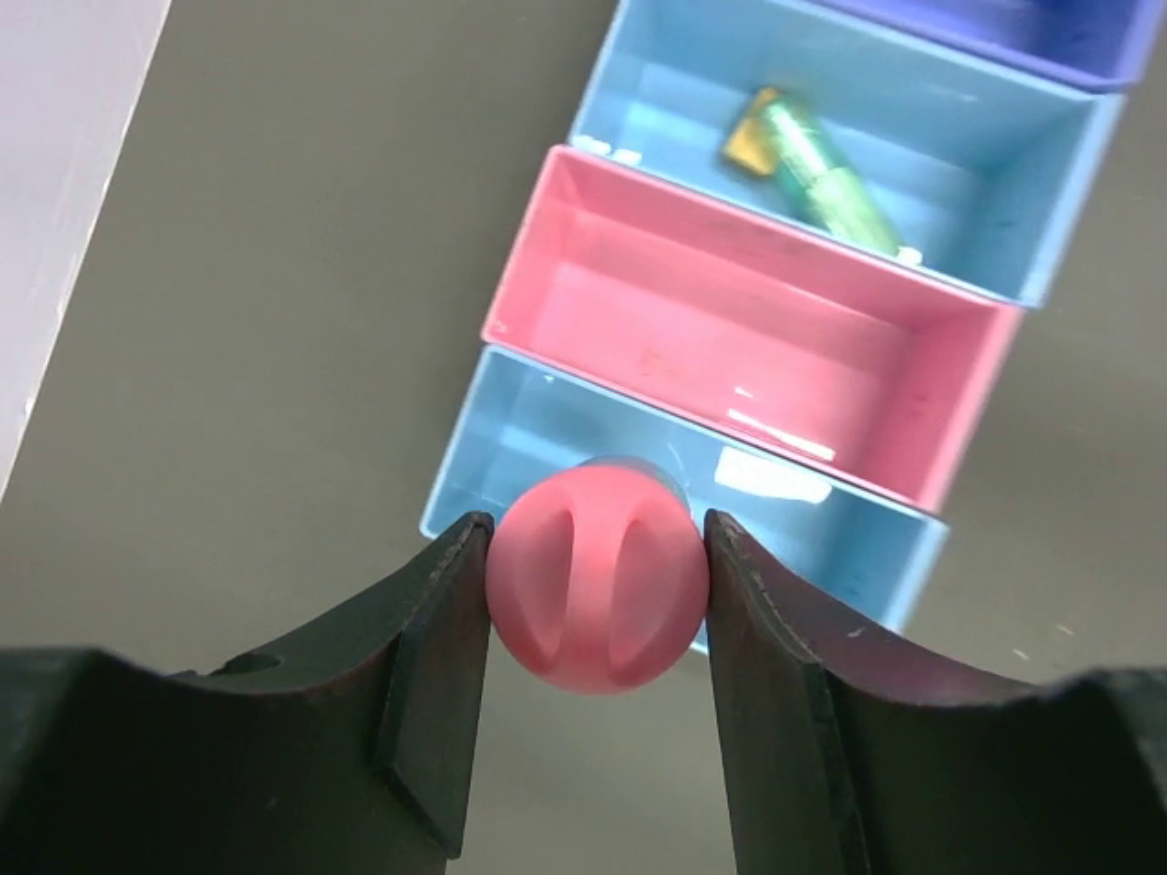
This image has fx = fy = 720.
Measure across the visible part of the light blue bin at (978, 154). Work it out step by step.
True size ~ 16.9 cm
Edge pixels: (608, 35), (1081, 205)
Apparent size = sqrt((1081 - 608)**2 + (205 - 35)**2) = 503 px
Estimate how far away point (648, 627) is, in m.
0.123
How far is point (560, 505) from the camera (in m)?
0.127
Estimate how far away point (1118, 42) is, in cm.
23.6
